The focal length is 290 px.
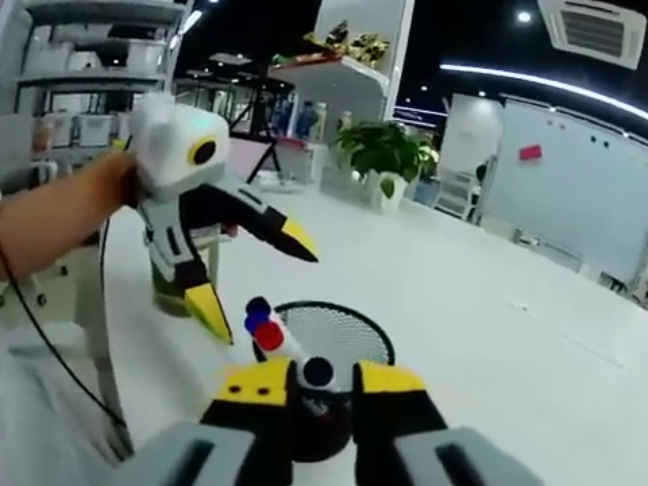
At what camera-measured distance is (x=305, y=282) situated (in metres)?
0.42

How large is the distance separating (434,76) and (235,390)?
18.500 ft

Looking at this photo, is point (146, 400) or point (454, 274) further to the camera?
point (454, 274)

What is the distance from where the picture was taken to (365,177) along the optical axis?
99.0 cm

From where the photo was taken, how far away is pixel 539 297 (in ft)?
1.64

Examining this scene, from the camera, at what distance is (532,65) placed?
8.027 ft

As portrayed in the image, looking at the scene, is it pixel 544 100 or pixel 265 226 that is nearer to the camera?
pixel 265 226

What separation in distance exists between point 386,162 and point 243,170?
462 millimetres

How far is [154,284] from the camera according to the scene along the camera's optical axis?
10.89 inches

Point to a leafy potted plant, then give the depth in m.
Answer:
[384,151], 0.884 m

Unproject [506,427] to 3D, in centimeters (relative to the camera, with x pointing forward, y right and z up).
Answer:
(19.9, 18.4, -19.3)

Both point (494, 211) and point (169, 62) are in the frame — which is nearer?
point (494, 211)

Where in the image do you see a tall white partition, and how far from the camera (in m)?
[367,3], 1.092 m

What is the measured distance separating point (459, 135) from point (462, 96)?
77.6 centimetres

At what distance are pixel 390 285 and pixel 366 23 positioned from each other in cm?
136.7

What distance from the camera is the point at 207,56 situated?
14.464 feet

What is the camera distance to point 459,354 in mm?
314

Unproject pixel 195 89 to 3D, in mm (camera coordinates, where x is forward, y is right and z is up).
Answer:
(4776, -2674, 3096)

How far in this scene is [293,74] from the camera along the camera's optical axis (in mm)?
1249
